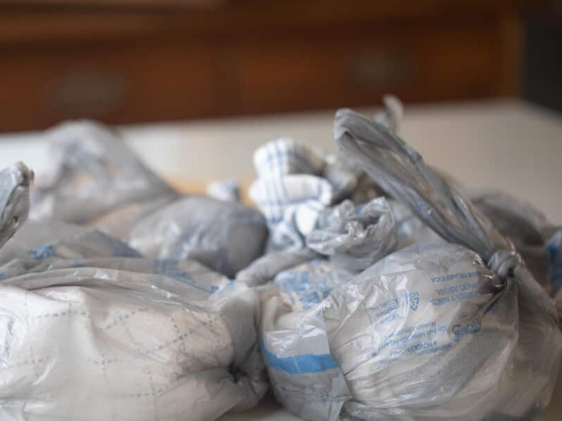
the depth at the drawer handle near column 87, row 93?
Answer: Around 2.13 m.
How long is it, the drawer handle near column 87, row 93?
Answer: It's about 0.11 m long.
